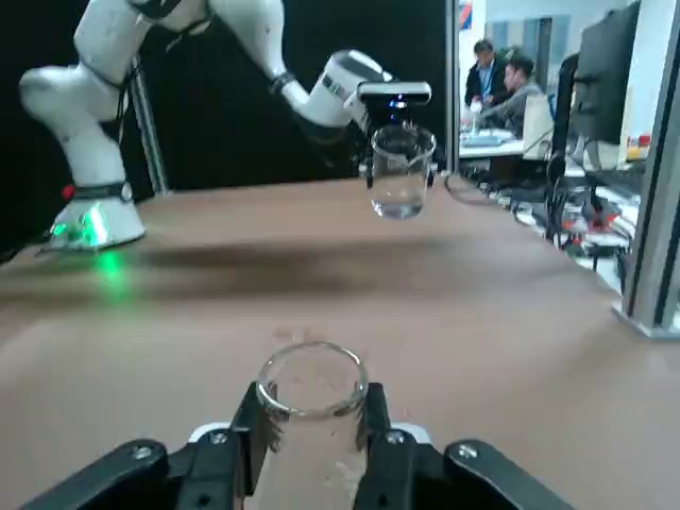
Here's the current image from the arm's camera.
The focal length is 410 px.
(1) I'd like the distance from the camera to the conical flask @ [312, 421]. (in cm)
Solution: 13.6
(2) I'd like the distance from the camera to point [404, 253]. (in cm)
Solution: 80.3
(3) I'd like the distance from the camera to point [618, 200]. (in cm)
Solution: 101.5
